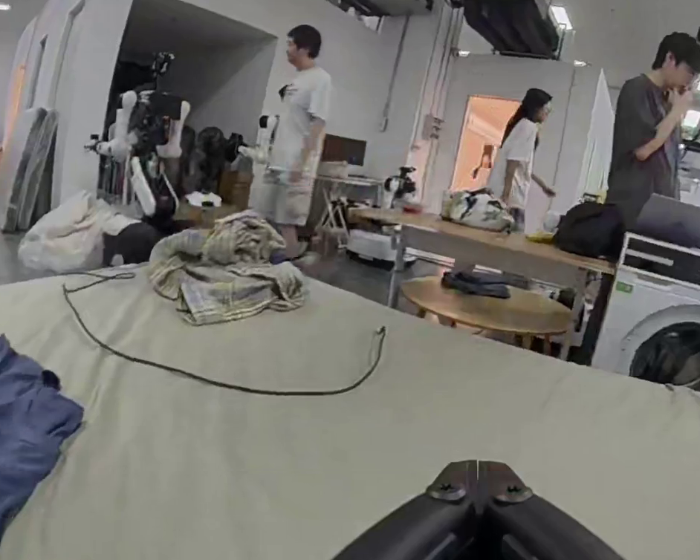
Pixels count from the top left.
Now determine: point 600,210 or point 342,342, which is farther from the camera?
Point 600,210.

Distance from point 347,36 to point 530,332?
17.8 feet.

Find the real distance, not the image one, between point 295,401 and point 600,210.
4.1 feet.

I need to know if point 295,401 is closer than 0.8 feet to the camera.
Nope.

